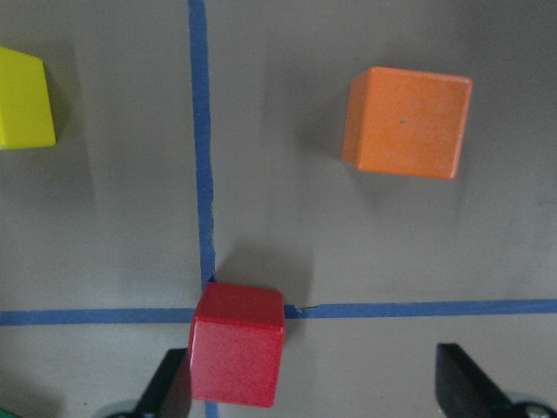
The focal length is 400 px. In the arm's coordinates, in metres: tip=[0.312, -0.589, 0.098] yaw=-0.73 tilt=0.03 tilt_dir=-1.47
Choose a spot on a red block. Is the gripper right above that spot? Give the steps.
Red block: pixel (237, 331)
Going straight down, the gripper lands at: (297, 281)
Offset right in the picture ~ -0.034 m
Offset up in the picture ~ -0.010 m
Picture right, in the arm's axes = (cos(yaw), sin(yaw)) = (cos(-0.73), sin(-0.73)) = (0.745, -0.667)
Picture up, in the arm's axes = (-sin(yaw), cos(yaw)) = (0.667, 0.745)
Move = offset right * picture right + offset up * picture up = -0.034 * (0.745, -0.667) + (-0.010) * (0.667, 0.745) = (-0.032, 0.015) m
Goal = tip + move = (0.312, -0.589) + (-0.032, 0.015) = (0.280, -0.574) m
Length of the move = sqrt((-0.032)**2 + 0.015**2) = 0.035 m
Lined up (within 0.02 m)? 0.035 >= 0.02, so no
